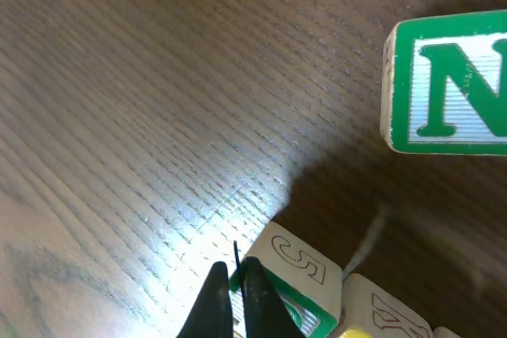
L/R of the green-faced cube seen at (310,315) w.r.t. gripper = right
